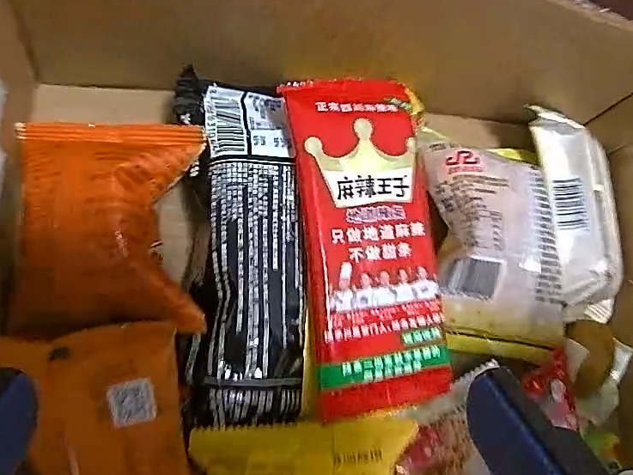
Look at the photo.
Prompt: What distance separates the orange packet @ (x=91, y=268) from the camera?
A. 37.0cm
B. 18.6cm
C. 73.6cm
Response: B

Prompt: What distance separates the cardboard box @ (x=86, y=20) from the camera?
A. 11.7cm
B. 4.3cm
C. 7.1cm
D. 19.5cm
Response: D

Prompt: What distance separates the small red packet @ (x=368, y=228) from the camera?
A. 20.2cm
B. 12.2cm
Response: A

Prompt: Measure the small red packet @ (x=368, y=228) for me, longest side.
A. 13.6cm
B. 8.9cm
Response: A

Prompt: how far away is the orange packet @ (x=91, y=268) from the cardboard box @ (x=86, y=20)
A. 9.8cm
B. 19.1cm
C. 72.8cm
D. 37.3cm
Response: A

